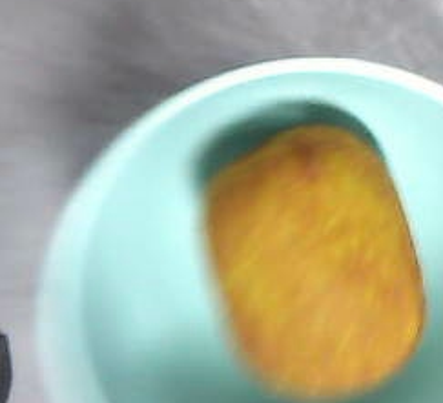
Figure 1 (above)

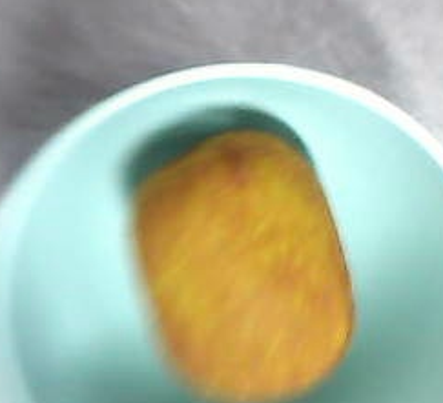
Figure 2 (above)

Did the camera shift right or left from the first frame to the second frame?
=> Right.
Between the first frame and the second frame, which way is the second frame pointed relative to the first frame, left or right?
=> Right.
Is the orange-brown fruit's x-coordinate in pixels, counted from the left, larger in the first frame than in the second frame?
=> Yes.
